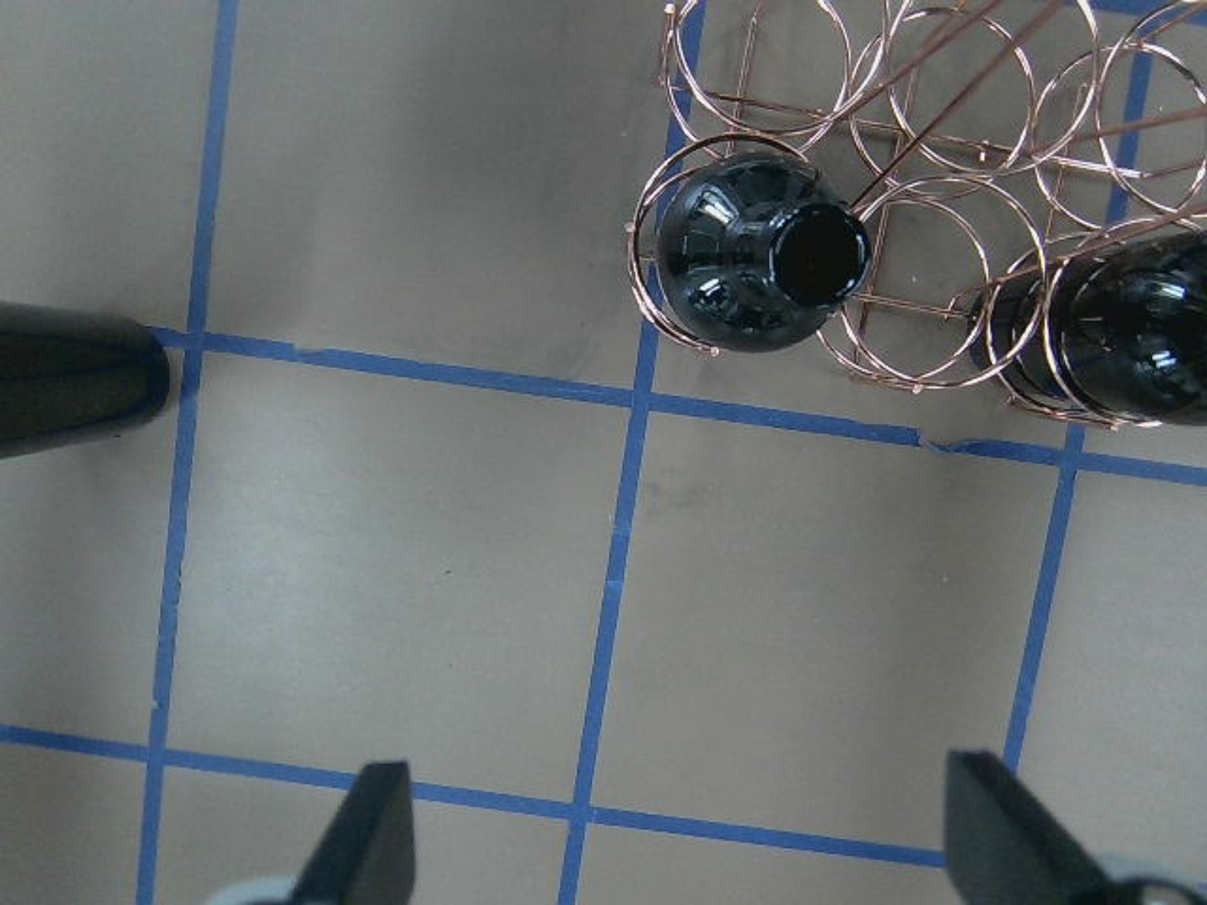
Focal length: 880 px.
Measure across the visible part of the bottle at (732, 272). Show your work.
True span ≈ 6.7 cm
Endpoints: (683, 322), (823, 182)
Apparent span = sqrt((823 - 683)^2 + (322 - 182)^2) = 198 px
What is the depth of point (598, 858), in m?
0.505
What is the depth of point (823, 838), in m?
0.502
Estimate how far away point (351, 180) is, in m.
0.467
